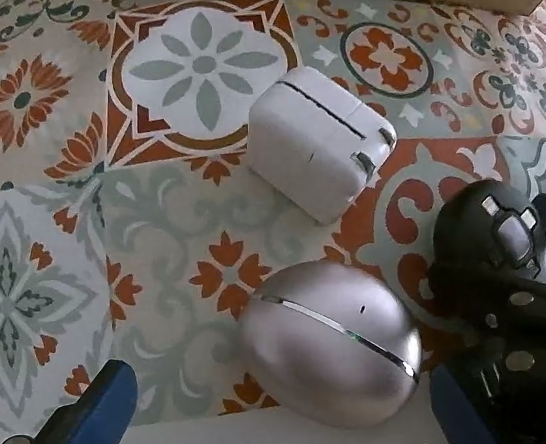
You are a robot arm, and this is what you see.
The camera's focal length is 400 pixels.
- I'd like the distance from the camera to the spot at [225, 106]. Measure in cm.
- 17.2 centimetres
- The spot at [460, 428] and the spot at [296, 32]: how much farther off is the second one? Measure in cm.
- 10.9 centimetres
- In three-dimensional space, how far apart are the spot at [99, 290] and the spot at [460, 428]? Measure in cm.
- 13.0 centimetres
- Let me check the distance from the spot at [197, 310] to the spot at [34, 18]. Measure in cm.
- 19.8 centimetres
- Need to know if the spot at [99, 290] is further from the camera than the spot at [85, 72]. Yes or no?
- No
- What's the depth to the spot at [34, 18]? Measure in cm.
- 18.6 centimetres
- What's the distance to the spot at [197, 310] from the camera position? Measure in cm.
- 14.3 centimetres
